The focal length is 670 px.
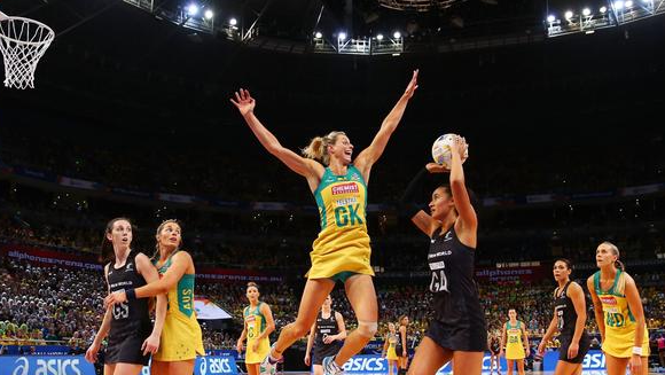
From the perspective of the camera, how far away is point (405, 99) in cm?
747

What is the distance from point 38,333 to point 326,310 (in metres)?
15.2

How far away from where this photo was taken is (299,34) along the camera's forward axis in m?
33.4

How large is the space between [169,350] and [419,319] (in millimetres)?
35362

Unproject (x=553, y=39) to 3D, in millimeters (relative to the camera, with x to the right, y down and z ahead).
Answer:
(11405, -7645, 34756)

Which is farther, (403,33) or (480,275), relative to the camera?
(480,275)

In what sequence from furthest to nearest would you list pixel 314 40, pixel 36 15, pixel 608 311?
1. pixel 314 40
2. pixel 36 15
3. pixel 608 311

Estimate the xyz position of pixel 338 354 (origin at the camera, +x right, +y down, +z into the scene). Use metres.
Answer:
(0.06, 1.68, 6.71)

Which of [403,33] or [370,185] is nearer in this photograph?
[403,33]

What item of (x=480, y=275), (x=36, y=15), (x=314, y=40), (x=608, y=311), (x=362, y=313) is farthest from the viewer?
(x=480, y=275)

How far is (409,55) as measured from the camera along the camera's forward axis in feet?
119

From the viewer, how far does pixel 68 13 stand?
30000 millimetres

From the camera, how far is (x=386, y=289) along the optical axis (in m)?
47.4

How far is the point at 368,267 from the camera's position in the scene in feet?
21.3

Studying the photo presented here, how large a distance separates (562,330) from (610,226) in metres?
38.4

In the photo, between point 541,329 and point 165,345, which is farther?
point 541,329

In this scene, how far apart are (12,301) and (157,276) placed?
2284 centimetres

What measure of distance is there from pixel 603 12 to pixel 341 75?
14941mm

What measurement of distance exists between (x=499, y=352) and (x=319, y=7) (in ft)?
57.2

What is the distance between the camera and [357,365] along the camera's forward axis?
33054mm

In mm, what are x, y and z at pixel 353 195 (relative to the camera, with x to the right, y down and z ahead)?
(207, 79, 6548)

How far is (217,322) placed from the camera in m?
38.0

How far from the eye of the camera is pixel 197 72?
38.1 m
